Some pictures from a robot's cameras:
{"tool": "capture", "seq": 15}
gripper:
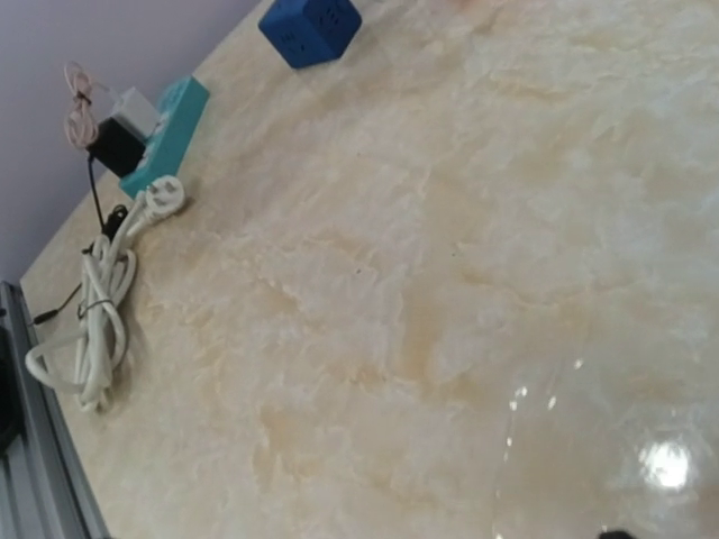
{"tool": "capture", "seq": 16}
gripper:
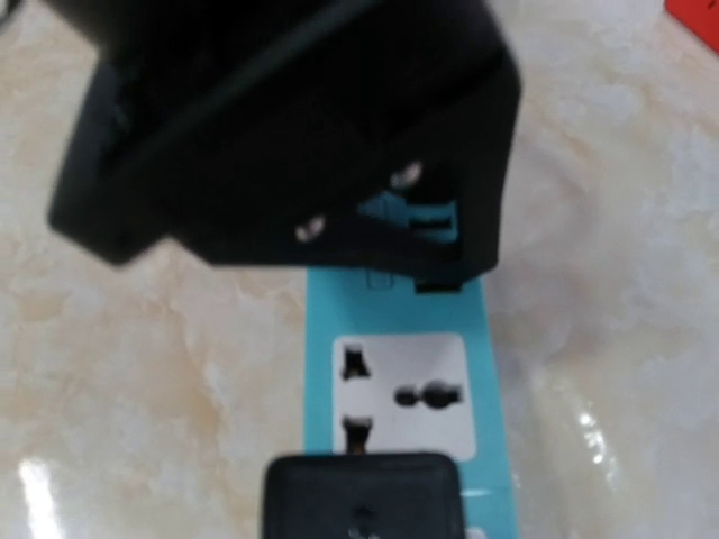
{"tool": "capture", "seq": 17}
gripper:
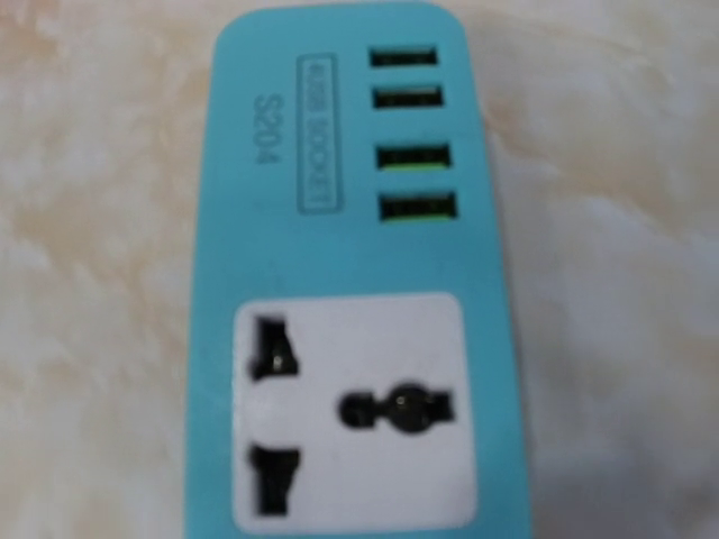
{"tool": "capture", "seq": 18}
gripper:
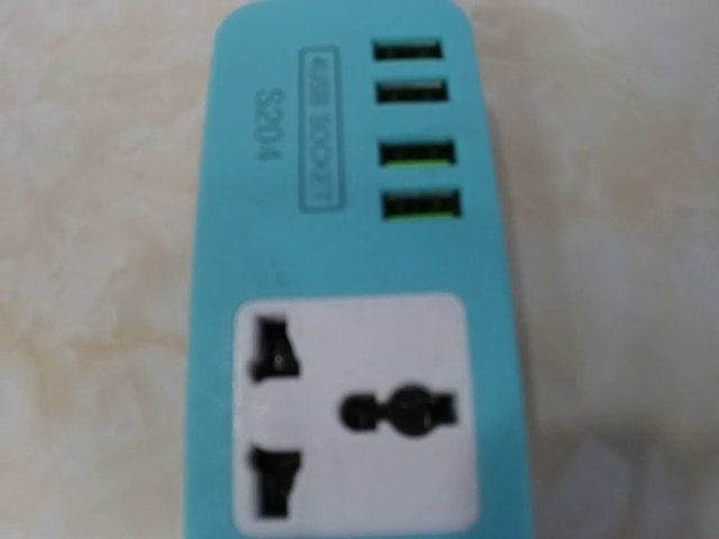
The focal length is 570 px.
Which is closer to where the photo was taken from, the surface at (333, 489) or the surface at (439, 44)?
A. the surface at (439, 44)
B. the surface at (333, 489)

B. the surface at (333, 489)

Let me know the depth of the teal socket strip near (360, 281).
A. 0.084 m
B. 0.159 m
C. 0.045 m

A. 0.084 m

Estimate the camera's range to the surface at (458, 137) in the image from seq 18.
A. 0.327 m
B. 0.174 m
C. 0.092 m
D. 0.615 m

C. 0.092 m

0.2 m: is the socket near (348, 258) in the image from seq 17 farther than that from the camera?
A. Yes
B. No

B. No

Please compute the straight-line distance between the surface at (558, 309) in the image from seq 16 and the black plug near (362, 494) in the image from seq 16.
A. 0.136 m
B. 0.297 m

A. 0.136 m

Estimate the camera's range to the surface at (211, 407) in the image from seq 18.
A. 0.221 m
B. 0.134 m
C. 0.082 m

C. 0.082 m

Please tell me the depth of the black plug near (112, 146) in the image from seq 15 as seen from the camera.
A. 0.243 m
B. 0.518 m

B. 0.518 m

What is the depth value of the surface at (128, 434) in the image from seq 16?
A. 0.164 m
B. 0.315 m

A. 0.164 m

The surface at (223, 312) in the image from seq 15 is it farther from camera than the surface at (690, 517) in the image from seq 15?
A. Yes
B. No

A. Yes

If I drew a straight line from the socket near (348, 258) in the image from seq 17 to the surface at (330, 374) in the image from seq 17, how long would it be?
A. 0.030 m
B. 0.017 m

B. 0.017 m

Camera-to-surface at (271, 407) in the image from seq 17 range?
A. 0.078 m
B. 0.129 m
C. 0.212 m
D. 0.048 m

A. 0.078 m

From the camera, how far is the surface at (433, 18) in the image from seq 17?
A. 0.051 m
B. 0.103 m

B. 0.103 m

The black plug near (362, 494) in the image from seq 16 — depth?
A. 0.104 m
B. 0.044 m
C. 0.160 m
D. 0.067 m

D. 0.067 m

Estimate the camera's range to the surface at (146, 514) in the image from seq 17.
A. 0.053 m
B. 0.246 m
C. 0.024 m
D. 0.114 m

D. 0.114 m

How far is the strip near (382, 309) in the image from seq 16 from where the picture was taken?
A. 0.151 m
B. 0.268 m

A. 0.151 m

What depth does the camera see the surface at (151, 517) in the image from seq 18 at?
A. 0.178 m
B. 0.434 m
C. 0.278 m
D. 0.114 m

D. 0.114 m

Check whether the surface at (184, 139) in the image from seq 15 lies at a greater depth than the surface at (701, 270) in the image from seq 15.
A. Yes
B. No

A. Yes

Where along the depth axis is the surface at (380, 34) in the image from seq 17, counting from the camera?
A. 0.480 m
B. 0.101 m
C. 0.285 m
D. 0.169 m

B. 0.101 m

